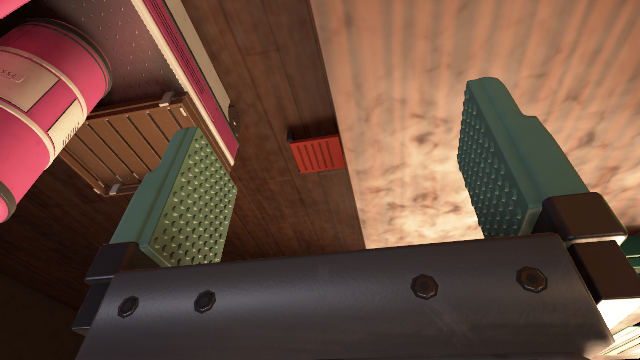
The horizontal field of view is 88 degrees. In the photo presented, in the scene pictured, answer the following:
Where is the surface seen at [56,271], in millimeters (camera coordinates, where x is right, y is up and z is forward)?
(-1923, -668, 2435)

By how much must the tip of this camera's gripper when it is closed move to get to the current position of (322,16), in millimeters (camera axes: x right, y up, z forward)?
(-3, 131, 167)

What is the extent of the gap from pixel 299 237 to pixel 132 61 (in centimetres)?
134.7

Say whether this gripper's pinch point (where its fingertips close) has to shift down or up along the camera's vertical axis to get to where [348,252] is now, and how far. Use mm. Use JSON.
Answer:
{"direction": "down", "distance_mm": 29}

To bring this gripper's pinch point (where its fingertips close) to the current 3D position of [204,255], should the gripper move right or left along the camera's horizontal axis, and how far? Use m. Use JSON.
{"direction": "left", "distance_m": 0.046}

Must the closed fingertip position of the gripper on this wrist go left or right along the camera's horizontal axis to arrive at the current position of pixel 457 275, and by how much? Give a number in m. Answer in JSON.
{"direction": "right", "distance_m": 0.020}

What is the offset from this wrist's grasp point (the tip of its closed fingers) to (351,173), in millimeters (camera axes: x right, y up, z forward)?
(37, -6, 318)

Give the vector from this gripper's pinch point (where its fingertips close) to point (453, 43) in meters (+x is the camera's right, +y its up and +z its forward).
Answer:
(0.120, 0.114, 0.182)

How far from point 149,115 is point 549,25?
1.044 metres

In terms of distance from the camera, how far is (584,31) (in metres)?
0.301

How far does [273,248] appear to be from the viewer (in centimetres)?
211.2

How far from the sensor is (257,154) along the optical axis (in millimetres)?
1498

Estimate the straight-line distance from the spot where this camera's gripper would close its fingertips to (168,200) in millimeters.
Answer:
62

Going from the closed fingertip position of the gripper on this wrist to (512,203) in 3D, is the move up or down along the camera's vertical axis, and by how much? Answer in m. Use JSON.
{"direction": "down", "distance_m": 0.020}

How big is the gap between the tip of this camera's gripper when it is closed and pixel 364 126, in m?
0.267

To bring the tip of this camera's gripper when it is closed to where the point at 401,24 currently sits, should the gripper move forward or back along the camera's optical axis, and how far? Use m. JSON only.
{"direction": "forward", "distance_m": 0.170}

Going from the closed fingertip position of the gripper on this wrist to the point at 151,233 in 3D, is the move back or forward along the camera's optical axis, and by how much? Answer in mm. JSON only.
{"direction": "back", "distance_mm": 37}

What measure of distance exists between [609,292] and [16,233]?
2786 millimetres

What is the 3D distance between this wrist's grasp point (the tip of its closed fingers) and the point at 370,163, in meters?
0.309

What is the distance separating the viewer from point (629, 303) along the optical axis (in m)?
0.060
